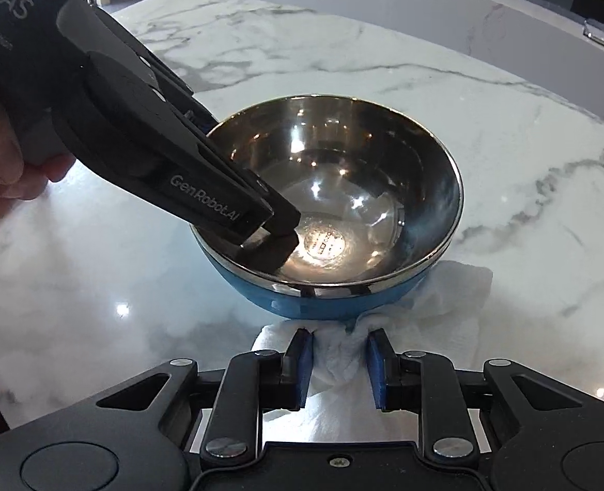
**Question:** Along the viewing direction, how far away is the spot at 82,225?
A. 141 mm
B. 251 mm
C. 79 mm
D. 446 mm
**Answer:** B

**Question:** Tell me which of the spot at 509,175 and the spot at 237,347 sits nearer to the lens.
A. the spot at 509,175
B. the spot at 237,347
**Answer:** B

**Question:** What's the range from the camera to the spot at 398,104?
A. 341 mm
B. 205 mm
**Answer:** A

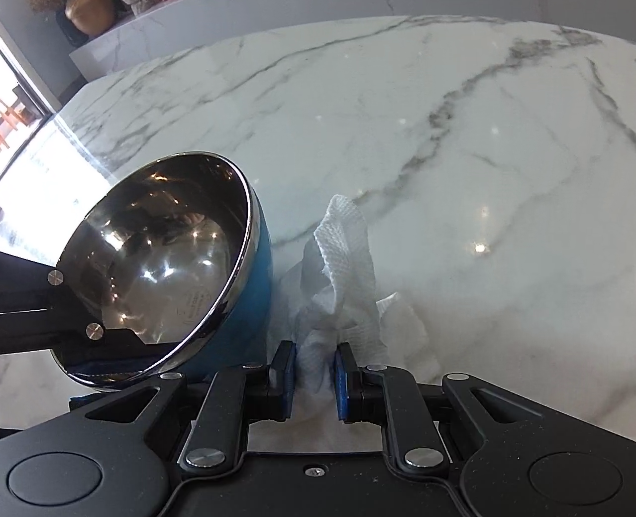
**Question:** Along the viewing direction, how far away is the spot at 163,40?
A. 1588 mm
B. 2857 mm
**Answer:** A

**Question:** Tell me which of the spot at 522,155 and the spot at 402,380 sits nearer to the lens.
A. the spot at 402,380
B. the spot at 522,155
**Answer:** A

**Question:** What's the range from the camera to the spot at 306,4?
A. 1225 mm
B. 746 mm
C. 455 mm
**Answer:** A

